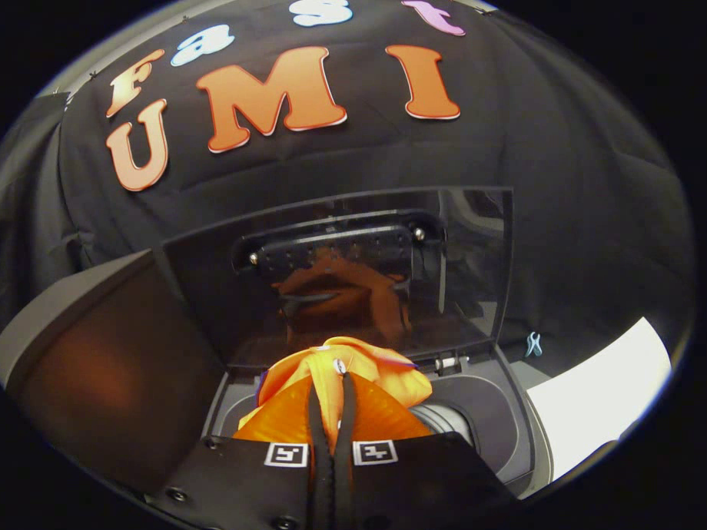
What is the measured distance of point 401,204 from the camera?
21.8cm

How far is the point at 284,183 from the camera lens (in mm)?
601

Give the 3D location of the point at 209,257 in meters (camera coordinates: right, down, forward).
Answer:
(-0.147, -0.010, 0.228)

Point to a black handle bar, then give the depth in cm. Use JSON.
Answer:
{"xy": [333, 245], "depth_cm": 22.6}

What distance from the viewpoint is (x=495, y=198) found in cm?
21.7

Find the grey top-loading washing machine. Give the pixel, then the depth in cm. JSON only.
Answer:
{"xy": [494, 418], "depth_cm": 20.4}

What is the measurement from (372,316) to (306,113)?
1.879ft

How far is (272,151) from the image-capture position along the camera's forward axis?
1.823ft

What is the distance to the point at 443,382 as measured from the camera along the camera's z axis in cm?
25.8

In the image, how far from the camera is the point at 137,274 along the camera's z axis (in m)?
0.215

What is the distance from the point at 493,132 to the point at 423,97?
23.3 cm

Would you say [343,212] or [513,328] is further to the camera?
[513,328]

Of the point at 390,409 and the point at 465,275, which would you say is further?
the point at 465,275

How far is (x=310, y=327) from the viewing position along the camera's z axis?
25.9cm

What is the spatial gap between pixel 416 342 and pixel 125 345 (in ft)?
1.070

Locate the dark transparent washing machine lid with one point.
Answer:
[463,272]

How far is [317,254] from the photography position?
0.751ft

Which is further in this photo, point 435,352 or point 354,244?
point 435,352

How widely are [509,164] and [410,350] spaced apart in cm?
68.9

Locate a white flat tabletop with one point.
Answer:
(602, 391)

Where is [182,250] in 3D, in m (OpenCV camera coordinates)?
(-0.181, -0.019, 0.224)
